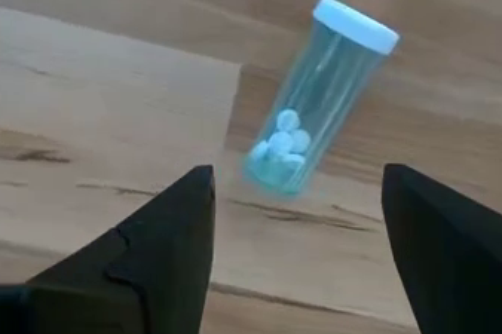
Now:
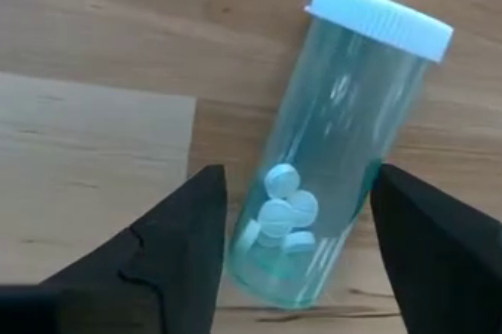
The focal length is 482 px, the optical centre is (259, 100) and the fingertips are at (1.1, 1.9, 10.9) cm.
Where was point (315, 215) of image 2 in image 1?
[306, 146]
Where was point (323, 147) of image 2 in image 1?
[311, 103]
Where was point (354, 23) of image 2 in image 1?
[337, 26]
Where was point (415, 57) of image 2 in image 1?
[369, 47]
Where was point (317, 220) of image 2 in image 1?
[307, 149]
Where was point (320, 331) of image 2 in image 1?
[311, 231]
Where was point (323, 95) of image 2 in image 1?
[314, 66]
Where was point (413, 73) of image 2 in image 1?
[369, 62]
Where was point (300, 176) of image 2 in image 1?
[299, 119]
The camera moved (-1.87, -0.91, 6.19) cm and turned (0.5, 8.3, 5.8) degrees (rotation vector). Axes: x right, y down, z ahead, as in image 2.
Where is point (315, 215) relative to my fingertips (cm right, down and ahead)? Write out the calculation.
In image 1: (306, 146)
Lens distortion: small
With the camera's turn undone = (306, 146) rotated by (-0.5, -8.3, -5.8) degrees = (241, 149)
Disparity in x = 241 - 315 = -74 px
Pixels from centre = 241 - 259 = -18 px
Depth = (focal length · move right - pixels from centre · move ahead) / disparity = (482 · (-1.87) - (-18) · 6.19) / (-74) = (-901.34 - (-111.42)) / (-74) = -789.92 / (-74) = 10.7 cm
Right of the camera = (x - centre x) · depth / focal length = (315 - 259) · 10.7 / 482 = 1.2 cm
Down from the camera = (y - centre y) · depth / focal length = (215 - 100) · 10.7 / 482 = 2.6 cm
Offset = (right, down, depth) - fingertips = (1.2, 2.6, 10.7) - (1.1, 1.9, 10.9) = (0.1, 0.7, -0.2) cm
Would closing now pinch that exact spot? yes
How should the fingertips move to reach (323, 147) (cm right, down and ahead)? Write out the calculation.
In image 1: (311, 103)
Lens distortion: small
With the camera's turn undone = (311, 103) rotated by (-0.5, -8.3, -5.8) degrees = (241, 105)
Disparity in x = 241 - 323 = -82 px
Pixels from centre = 241 - 259 = -18 px
Depth = (focal length · move right - pixels from centre · move ahead) / disparity = (482 · (-1.87) - (-18) · 6.19) / (-82) = (-901.34 - (-111.42)) / (-82) = -789.92 / (-82) = 9.6 cm
Right of the camera = (x - centre x) · depth / focal length = (323 - 259) · 9.6 / 482 = 1.3 cm
Down from the camera = (y - centre y) · depth / focal length = (147 - 100) · 9.6 / 482 = 0.9 cm
Offset = (right, down, depth) - fingertips = (1.3, 0.9, 9.6) - (1.1, 1.9, 10.9) = (0.2, -1.0, -1.3) cm
Would closing now pinch that exact spot? maybe
